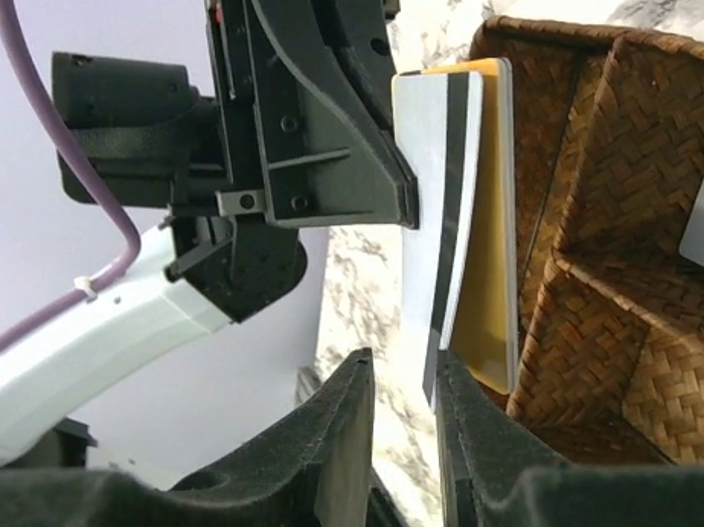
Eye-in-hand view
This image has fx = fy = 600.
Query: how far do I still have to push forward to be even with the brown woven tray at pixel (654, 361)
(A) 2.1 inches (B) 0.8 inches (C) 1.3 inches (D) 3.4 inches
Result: (D) 3.4 inches
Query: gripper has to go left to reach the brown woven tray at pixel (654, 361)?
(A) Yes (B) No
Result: (B) No
